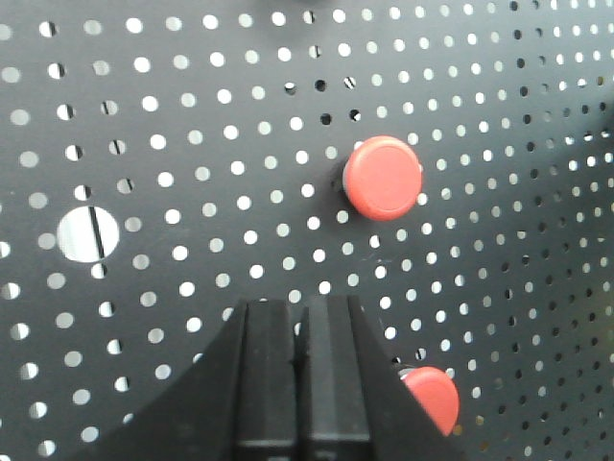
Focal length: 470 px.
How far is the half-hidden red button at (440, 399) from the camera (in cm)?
24.2
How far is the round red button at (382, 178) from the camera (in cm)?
22.1
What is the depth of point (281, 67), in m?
0.22
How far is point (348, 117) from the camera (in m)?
0.23
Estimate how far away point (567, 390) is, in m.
0.30
